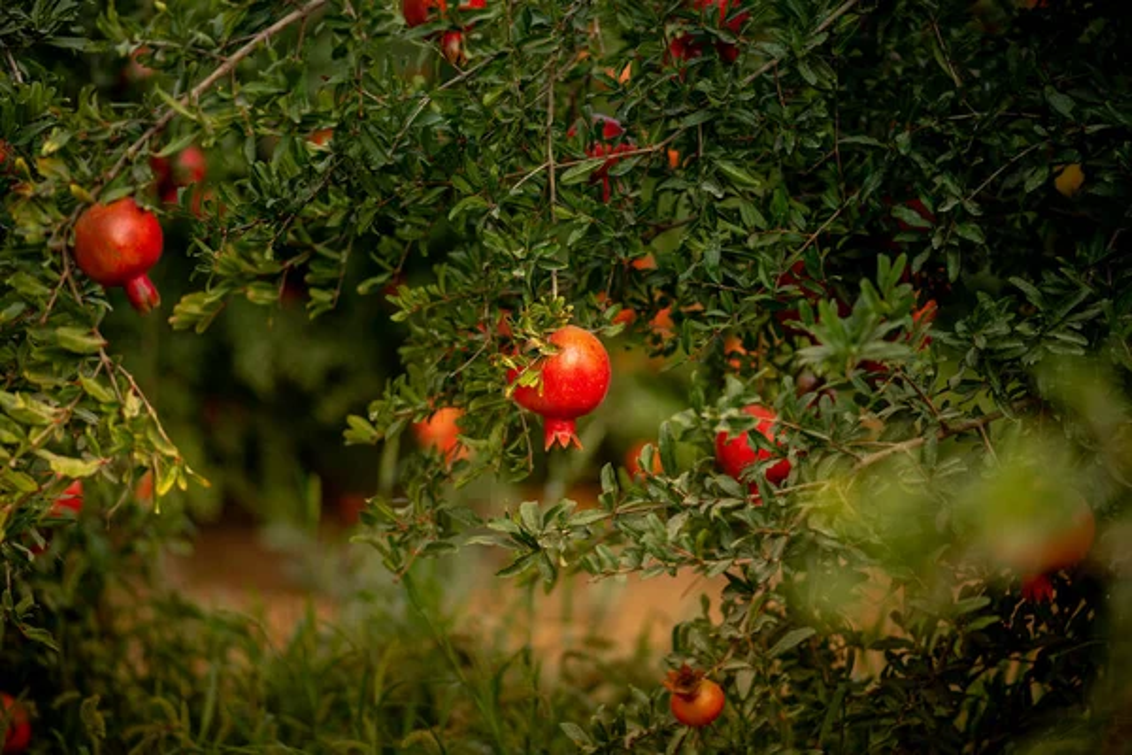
width (the red pomegranate near column 566, row 384) (metres) = 0.08
the thin twig near column 551, row 168 size along longest axis (metres) = 0.19
the thin twig near column 551, row 168 camera range (metres) = 1.46
